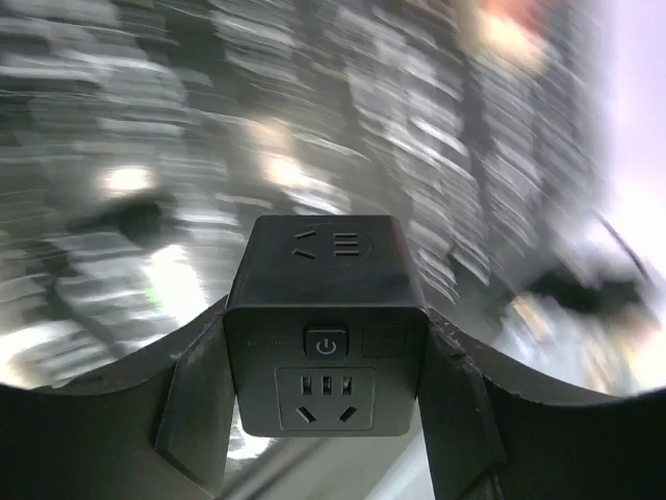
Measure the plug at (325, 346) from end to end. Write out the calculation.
True size: about 7.7 cm
Endpoints: (325, 216), (325, 435)
Apparent size = 435 - 216 = 219 px
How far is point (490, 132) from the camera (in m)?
0.461
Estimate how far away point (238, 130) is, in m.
0.284
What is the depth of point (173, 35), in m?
0.249
